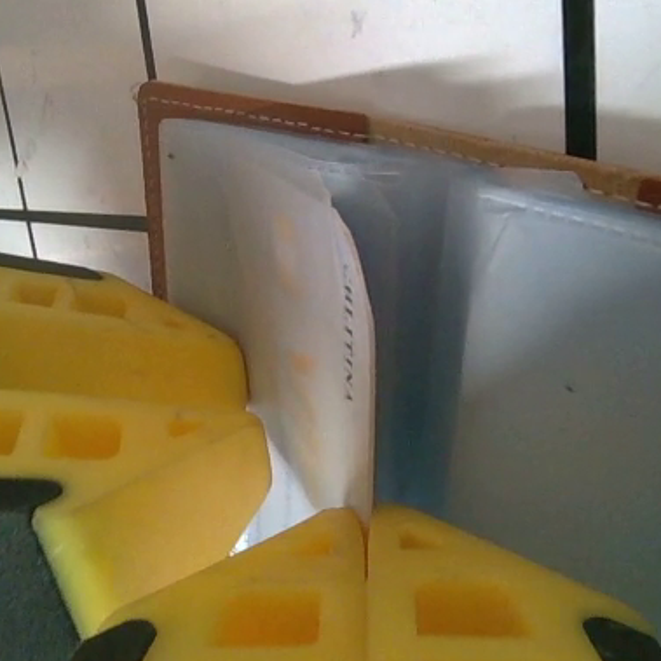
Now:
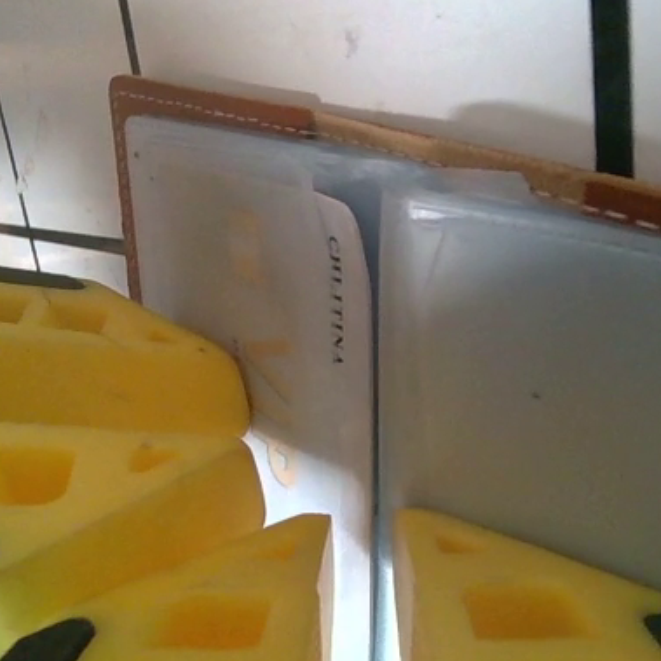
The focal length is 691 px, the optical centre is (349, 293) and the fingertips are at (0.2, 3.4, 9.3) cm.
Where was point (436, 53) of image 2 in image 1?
[432, 32]
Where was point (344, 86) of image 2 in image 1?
[348, 64]
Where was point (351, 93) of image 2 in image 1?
[354, 70]
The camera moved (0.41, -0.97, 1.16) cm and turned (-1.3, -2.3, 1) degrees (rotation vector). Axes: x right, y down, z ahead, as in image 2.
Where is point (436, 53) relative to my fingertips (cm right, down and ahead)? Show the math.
Same point in image 1: (432, 32)
Lens distortion: small
Corrected for the turn = (432, 32) rotated by (1.3, 2.3, -1) degrees = (456, 11)
Shift in y = 11 − 53 = -42 px
Pixels from centre = 11 − 293 = -282 px
Depth = (focal length × move down − pixels from centre × move ahead) / shift = (691 × (-0.97) − (-282) × 1.16) / (-42) = (-670.27 − (-327.12)) / (-42) = -343.15 / (-42) = 8.2 cm
Right of the camera = (x − centre x) × depth / focal length = (436 − 349) × 8.2 / 691 = 1.0 cm
Down from the camera = (y − centre y) × depth / focal length = (53 − 293) × 8.2 / 691 = -2.8 cm
Offset = (right, down, depth) − fingertips = (1.0, -2.8, 8.2) − (0.2, 3.4, 9.3) = (0.8, -6.2, -1.1) cm
Between the fingers? no
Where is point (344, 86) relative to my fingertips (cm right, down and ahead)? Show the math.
Same point in image 1: (348, 64)
Lens distortion: small
Corrected for the turn = (348, 64) rotated by (1.3, 2.3, -1) degrees = (372, 46)
Shift in y = 46 − 86 = -40 px
Pixels from centre = 46 − 293 = -247 px
Depth = (focal length × move down − pixels from centre × move ahead) / shift = (691 × (-0.97) − (-247) × 1.16) / (-40) = (-670.27 − (-286.52)) / (-40) = -383.75 / (-40) = 9.6 cm
Right of the camera = (x − centre x) × depth / focal length = (344 − 349) × 9.6 / 691 = -0.1 cm
Down from the camera = (y − centre y) × depth / focal length = (86 − 293) × 9.6 / 691 = -2.9 cm
Offset = (right, down, depth) − fingertips = (-0.1, -2.9, 9.6) − (0.2, 3.4, 9.3) = (-0.3, -6.3, 0.3) cm
Between the fingers? no
